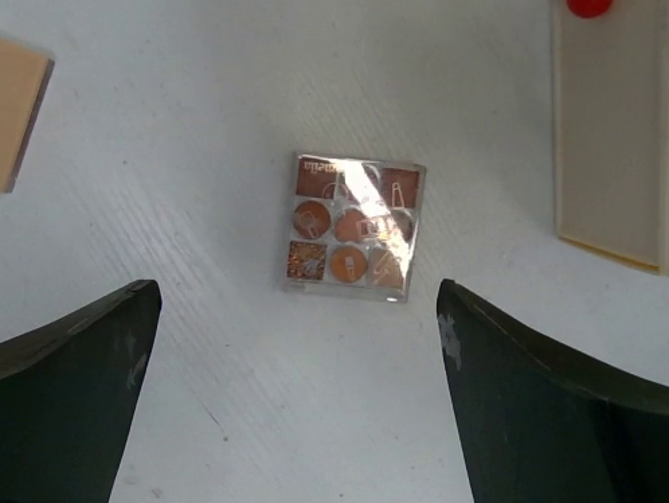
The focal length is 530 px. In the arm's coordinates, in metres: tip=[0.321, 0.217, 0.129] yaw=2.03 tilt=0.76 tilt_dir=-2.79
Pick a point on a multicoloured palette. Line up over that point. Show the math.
Multicoloured palette: at (355, 207)
Going straight down, the gripper lands at: (282, 237)
Gap right in the picture ≈ 0.036 m
Gap up in the picture ≈ 0.016 m
Picture right, in the arm's axes = (cos(yaw), sin(yaw)) = (cos(2.03), sin(2.03)) = (-0.443, 0.896)
Picture up, in the arm's axes = (-sin(yaw), cos(yaw)) = (-0.896, -0.443)
Move = gap right × picture right + gap up × picture up = 0.036 × (-0.443, 0.896) + 0.016 × (-0.896, -0.443) = (-0.030, 0.025) m
Target = tip + move = (0.321, 0.217) + (-0.030, 0.025) = (0.291, 0.242) m
Distance to move = √((-0.030)² + 0.025²) = 0.039 m
Already lined up (within 0.02 m)? 0.039 ≥ 0.02, so no
